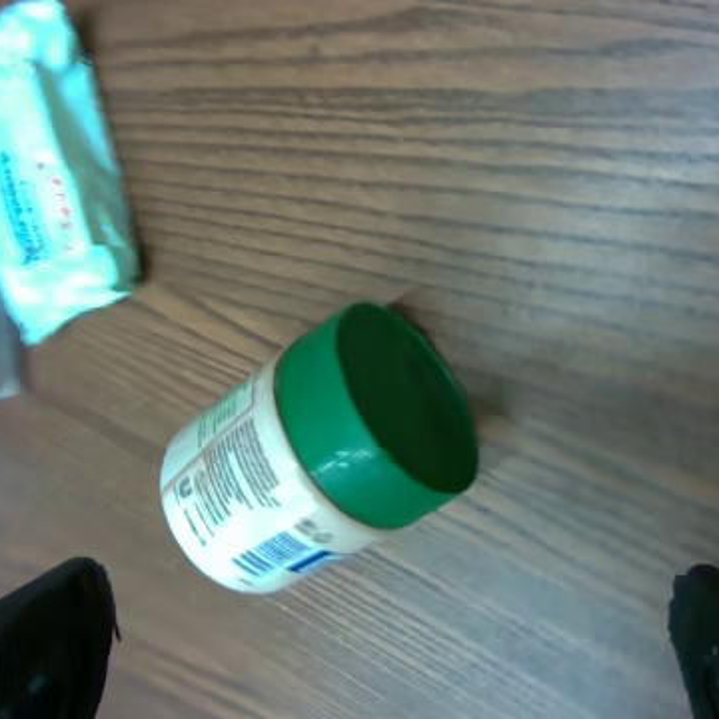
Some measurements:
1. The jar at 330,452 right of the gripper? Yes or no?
No
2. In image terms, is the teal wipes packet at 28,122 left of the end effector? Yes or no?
Yes
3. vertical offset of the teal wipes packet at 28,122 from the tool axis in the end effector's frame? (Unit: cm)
Up: 5.0cm
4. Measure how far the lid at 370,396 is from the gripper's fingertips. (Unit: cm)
8.1cm
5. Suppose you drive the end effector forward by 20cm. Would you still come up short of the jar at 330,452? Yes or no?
No
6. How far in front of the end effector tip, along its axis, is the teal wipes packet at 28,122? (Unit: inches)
7.8in
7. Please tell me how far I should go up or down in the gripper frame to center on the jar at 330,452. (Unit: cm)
Down: 2.0cm
